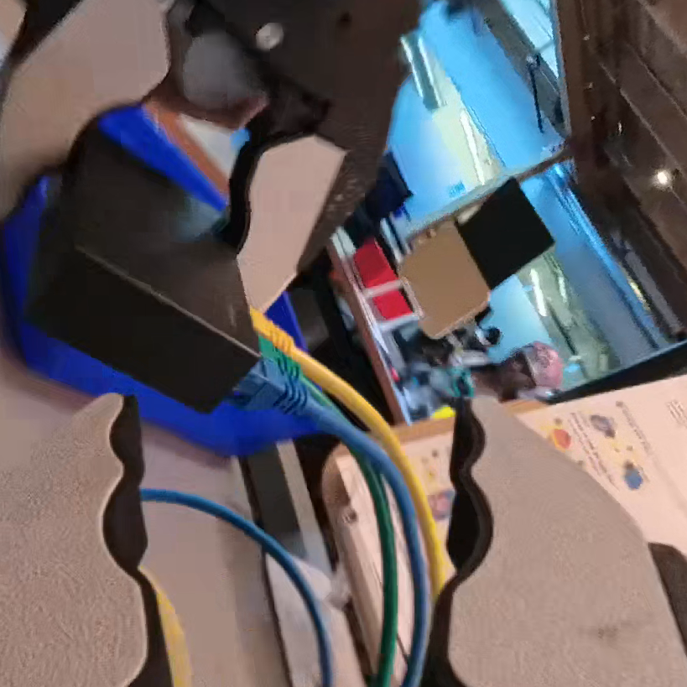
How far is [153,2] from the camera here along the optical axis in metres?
0.192

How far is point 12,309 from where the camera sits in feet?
1.364

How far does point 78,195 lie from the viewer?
6.51 inches

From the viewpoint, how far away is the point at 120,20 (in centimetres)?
19.0

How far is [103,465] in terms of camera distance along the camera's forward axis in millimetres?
100

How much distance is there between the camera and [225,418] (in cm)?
53.4
